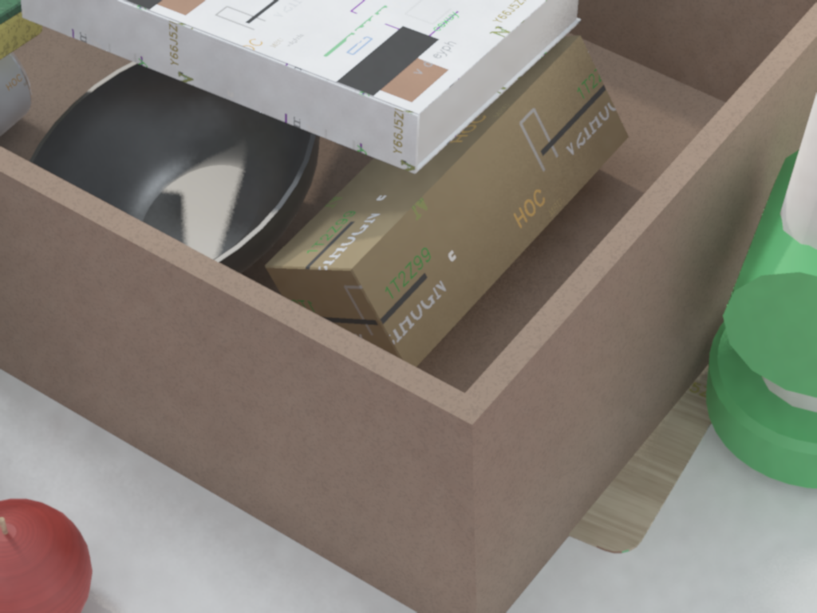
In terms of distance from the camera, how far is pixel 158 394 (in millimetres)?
1151

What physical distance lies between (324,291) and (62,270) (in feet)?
0.45

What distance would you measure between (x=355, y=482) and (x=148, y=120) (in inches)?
12.89

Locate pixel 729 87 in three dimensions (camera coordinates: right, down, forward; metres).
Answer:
(0.185, -0.126, 1.346)

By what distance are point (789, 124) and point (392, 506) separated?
0.28 meters

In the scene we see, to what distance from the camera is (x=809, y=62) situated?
3.781 ft

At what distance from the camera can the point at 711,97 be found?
1.36 meters

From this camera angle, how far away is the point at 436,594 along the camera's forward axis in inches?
43.63

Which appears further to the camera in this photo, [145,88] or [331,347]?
[145,88]

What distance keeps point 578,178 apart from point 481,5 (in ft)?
0.38

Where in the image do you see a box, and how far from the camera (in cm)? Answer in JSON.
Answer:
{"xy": [453, 211], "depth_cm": 120.2}

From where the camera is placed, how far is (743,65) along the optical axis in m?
1.33

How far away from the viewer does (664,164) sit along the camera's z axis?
132.5 centimetres

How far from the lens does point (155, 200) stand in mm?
1308

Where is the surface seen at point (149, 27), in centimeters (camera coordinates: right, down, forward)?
(-13.4, -14.4, 120.7)

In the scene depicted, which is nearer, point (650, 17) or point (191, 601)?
point (191, 601)

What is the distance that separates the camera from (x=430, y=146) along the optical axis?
1168 millimetres
